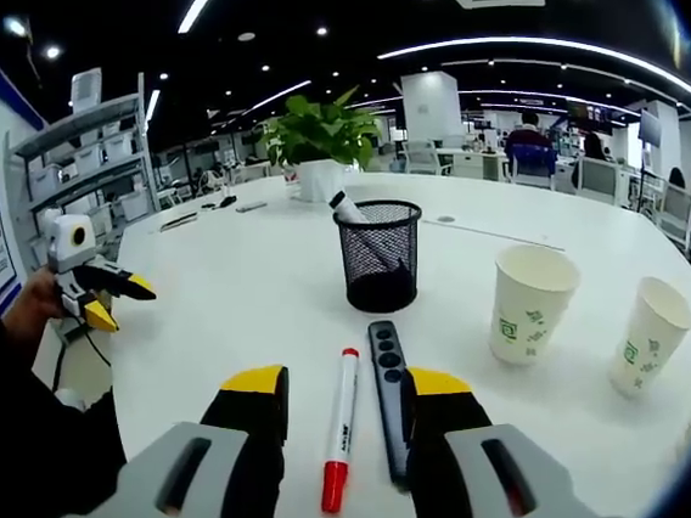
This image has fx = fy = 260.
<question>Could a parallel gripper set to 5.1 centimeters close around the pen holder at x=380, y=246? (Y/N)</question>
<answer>N</answer>
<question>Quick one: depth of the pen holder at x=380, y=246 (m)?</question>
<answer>0.231 meters</answer>
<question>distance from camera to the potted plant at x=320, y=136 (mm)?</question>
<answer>638 millimeters</answer>
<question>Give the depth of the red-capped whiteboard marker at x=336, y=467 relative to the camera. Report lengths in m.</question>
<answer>0.108 meters</answer>
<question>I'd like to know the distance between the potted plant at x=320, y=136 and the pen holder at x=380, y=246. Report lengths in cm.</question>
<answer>51.8 centimeters</answer>
